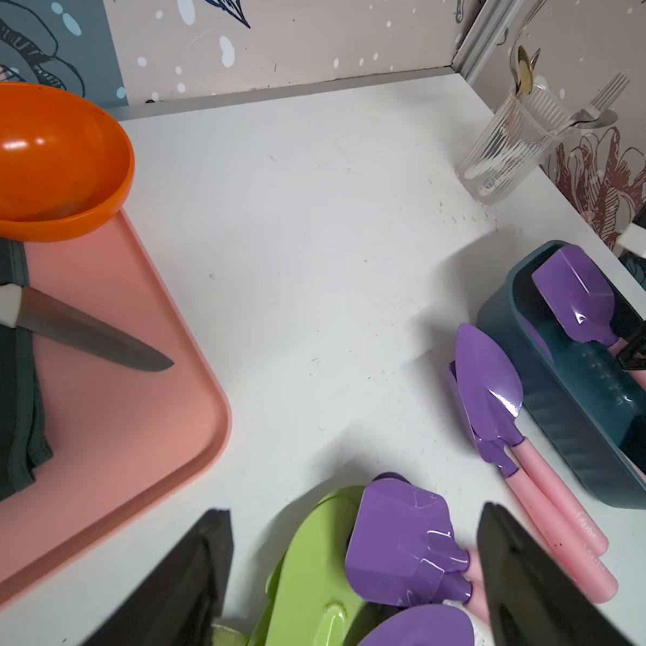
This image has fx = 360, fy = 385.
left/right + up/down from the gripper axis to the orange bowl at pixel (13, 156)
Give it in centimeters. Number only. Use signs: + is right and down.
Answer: [-24, -7]
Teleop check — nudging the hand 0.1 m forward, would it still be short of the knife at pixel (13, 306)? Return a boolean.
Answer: True
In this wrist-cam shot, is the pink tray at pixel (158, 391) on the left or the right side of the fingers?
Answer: left
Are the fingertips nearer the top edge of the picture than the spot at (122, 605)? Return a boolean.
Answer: True
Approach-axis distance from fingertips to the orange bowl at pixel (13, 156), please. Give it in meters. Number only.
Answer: 0.21
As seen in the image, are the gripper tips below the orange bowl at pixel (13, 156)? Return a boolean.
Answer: True
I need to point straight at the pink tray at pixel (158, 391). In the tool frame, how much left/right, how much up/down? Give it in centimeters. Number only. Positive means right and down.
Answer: [-13, 7]
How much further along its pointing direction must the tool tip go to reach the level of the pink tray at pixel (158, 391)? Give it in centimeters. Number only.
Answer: 14
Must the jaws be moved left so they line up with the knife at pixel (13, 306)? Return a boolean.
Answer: True
